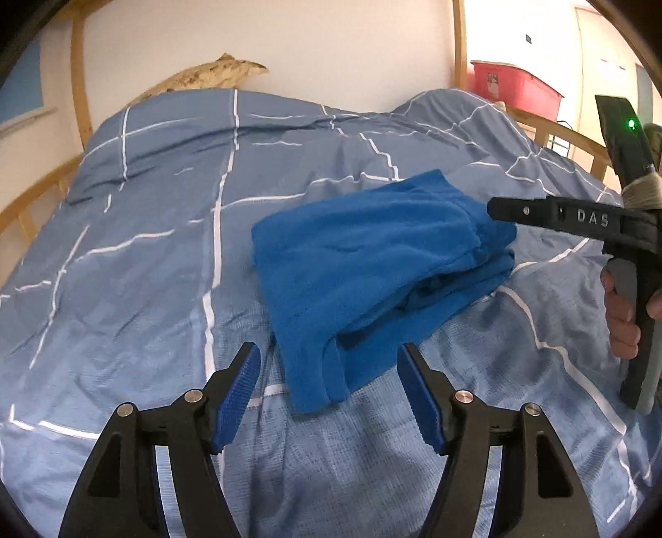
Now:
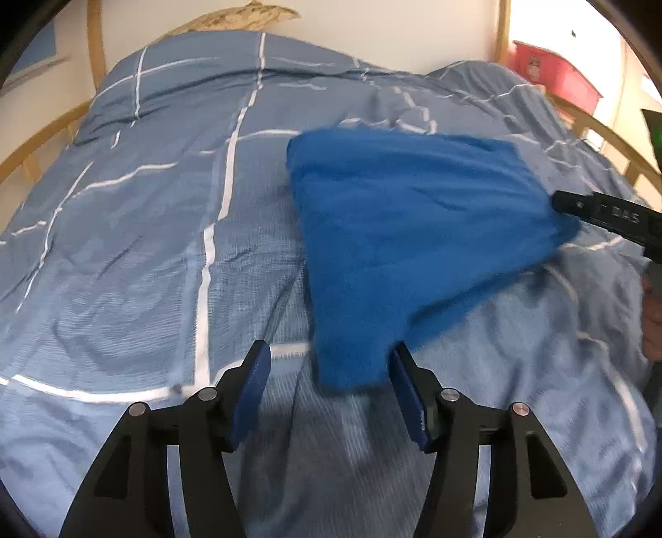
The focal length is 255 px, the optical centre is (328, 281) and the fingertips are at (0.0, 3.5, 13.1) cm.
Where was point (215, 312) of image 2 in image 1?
[220, 365]
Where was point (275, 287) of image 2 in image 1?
[265, 342]
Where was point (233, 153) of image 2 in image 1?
[218, 223]
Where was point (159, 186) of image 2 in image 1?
[157, 254]
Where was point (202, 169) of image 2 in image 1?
[193, 238]
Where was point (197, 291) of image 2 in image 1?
[203, 348]
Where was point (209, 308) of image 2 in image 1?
[215, 362]
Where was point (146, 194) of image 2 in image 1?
[147, 262]
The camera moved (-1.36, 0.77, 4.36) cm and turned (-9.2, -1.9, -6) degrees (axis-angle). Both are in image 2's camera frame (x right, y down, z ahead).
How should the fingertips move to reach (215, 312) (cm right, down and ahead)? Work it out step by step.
Same point in image 1: (220, 365)
Lens distortion: too large to triangulate
Depth by eye ~ 13.8 cm
Right of the camera ~ -6.6 cm
Down from the camera ~ 1.8 cm
Offset = (right, down, depth) - fingertips = (-6.6, 1.8, 13.8) - (0.0, 3.5, 13.1) = (-6.6, -1.7, 0.7) cm
Would the fingertips close on that exact spot? no
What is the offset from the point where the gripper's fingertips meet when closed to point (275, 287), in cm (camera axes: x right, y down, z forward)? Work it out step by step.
Same point in image 1: (265, 342)
Lens distortion: small
Corrected for the turn = (265, 342) rotated by (9.2, 1.9, 6) degrees = (271, 294)
Parallax in y = 294 - 287 = 7 px, too small to triangulate
Depth by eye ~ 15.1 cm
Right of the camera = (x - centre x) * depth / focal length = (275 - 328) * 15.1 / 255 = -3.1 cm
Down from the camera = (y - centre y) * depth / focal length = (287 - 281) * 15.1 / 255 = 0.4 cm
Offset = (right, down, depth) - fingertips = (-3.1, 0.4, 15.1) - (0.0, 3.5, 13.1) = (-3.1, -3.1, 2.0) cm
Would the fingertips close on that exact spot? no
